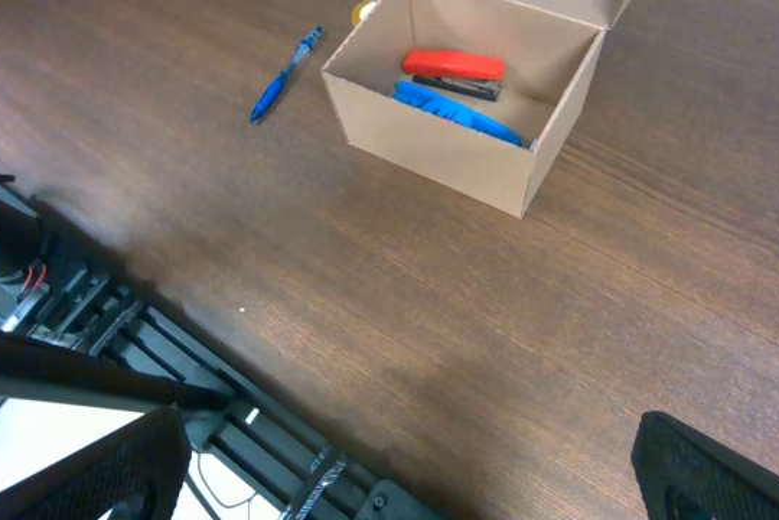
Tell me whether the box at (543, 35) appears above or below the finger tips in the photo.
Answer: above
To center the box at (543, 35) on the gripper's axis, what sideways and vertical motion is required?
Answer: 11.1 cm right / 7.9 cm up
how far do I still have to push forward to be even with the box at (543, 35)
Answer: ~38.1 cm
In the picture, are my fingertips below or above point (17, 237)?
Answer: below
